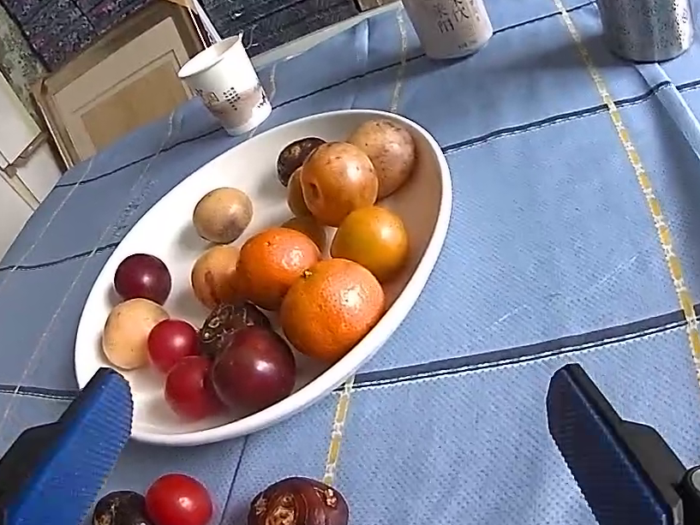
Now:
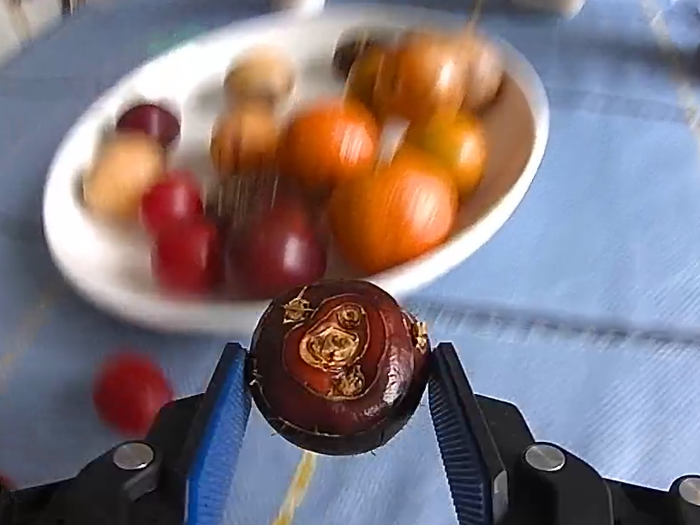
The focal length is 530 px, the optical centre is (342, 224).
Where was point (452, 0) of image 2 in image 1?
[380, 68]
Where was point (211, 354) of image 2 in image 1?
[232, 456]
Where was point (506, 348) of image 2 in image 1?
[459, 388]
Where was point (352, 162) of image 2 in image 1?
[296, 269]
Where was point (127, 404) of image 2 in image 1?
[175, 512]
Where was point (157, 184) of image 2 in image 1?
[158, 332]
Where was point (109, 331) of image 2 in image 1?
[154, 458]
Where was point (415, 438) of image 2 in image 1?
[395, 483]
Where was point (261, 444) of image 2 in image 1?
hidden
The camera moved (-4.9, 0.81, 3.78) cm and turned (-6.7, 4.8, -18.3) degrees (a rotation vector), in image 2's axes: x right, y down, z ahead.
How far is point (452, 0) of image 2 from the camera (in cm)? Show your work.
Same point in image 1: (380, 68)
Lens distortion: too large to triangulate
Depth ≈ 42.9 cm
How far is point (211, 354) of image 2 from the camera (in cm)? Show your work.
Same point in image 1: (232, 456)
Lens distortion: too large to triangulate
Depth ≈ 20.1 cm
